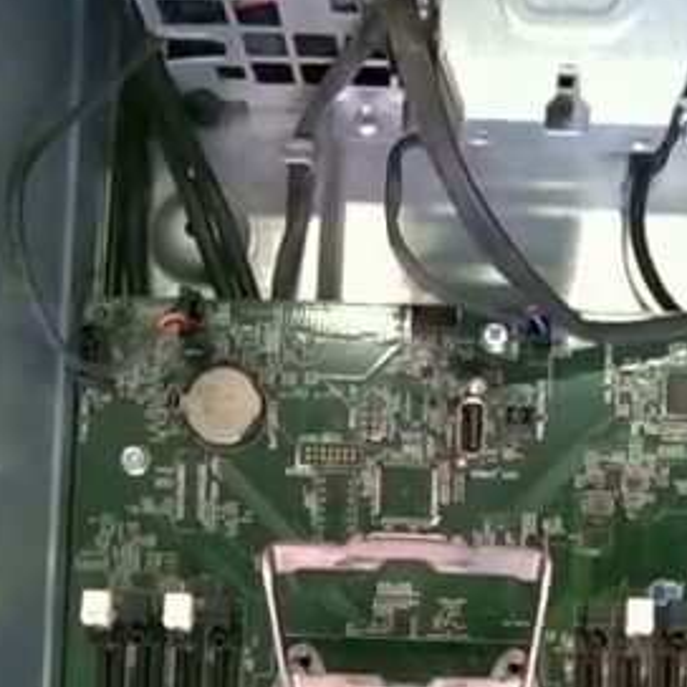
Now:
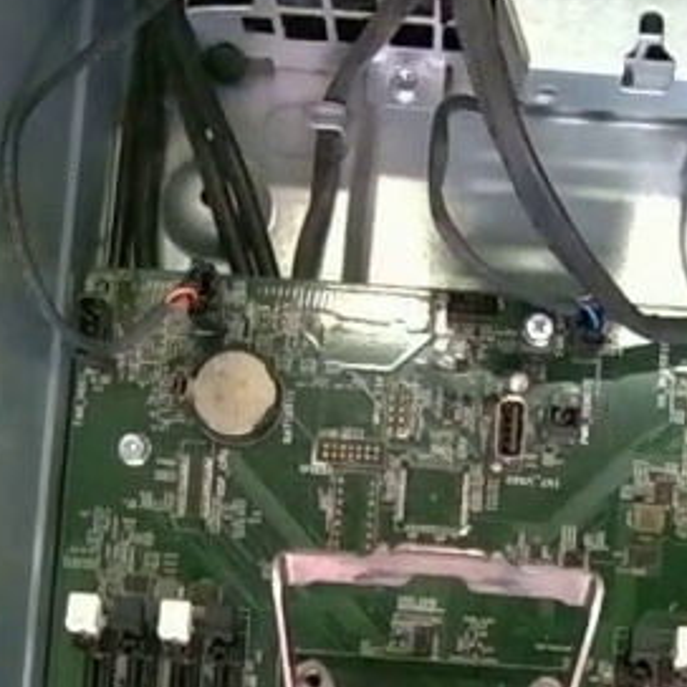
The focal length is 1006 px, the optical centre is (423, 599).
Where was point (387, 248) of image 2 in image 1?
[356, 268]
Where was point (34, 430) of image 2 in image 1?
[45, 446]
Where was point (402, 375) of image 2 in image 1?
[374, 383]
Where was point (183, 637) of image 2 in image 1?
[185, 626]
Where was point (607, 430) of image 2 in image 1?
[560, 425]
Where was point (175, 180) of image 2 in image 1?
[161, 215]
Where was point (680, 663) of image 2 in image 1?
[631, 630]
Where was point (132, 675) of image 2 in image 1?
[141, 662]
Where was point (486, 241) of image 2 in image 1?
[443, 260]
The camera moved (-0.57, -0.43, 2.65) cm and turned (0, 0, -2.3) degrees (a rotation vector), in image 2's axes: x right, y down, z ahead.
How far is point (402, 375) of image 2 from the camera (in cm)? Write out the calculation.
Same point in image 1: (374, 383)
Lens distortion: small
Corrected for the turn = (374, 383) rotated by (0, 0, 2.3) degrees = (383, 381)
Disparity in x = 383 - 402 = -19 px
Pixels from centre = 383 - 423 = -40 px
Depth = (focal length × move right - pixels from centre × move ahead) / disparity = (1006 × (-0.57) - (-40) × 2.65) / (-19) = (-573.42 - (-106)) / (-19) = -467.42 / (-19) = 24.6 cm
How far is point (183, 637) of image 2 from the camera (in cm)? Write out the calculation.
Same point in image 1: (185, 626)
Lens distortion: small
Corrected for the turn = (185, 626) rotated by (0, 0, 2.3) degrees = (184, 616)
Disparity in y = 616 - 637 = -21 px
Pixels from centre = 616 - 599 = 17 px
Depth = (focal length × move down - pixels from centre × move ahead) / disparity = (1006 × (-0.43) - 17 × 2.65) / (-21) = (-432.58 - 45.05) / (-21) = -477.63 / (-21) = 22.7 cm
